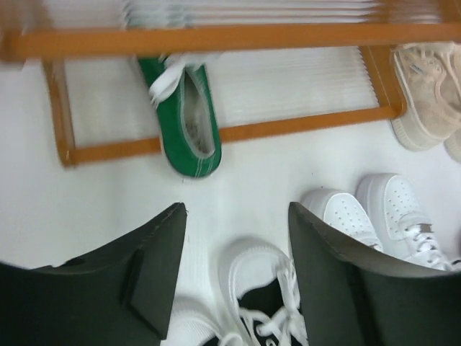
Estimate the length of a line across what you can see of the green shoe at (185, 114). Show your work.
True size ≈ 5.9 cm
Opposite edges: (159, 120), (213, 109)
Size in pixels = sqrt((213 - 159)^2 + (120 - 109)^2) = 55 px
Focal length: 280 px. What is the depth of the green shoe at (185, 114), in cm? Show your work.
Distance = focal length * true size / size in pixels = 280 * 5.9 / 55 = 30.0 cm
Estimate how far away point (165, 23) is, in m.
0.311
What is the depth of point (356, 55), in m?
0.485
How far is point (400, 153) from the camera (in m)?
0.460
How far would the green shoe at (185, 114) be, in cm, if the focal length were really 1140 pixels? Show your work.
Distance = focal length * true size / size in pixels = 1140 * 5.9 / 55 = 122.3 cm
